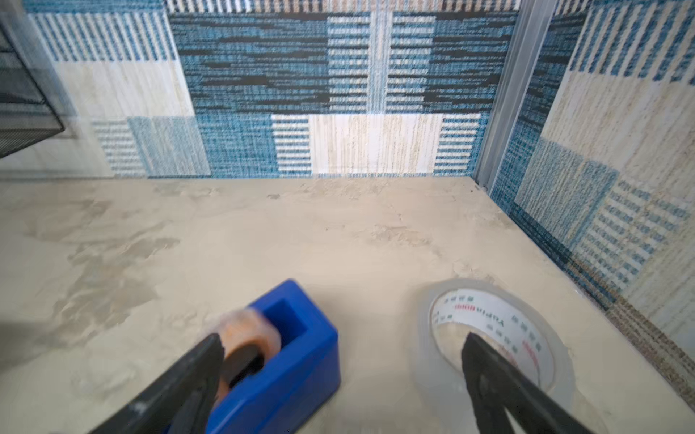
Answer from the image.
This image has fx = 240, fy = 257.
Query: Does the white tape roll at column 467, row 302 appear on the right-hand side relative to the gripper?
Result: Yes.
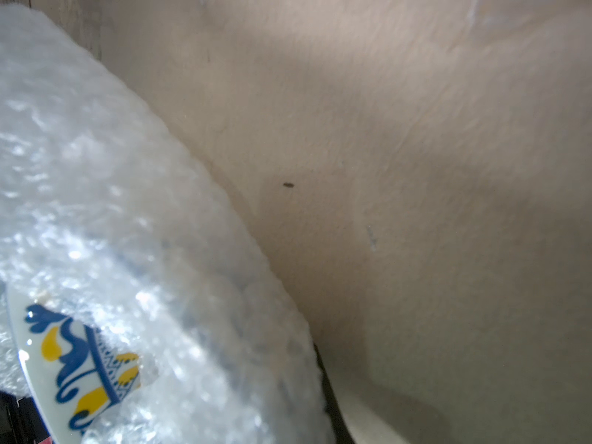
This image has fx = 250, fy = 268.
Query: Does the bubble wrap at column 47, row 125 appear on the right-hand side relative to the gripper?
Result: No.
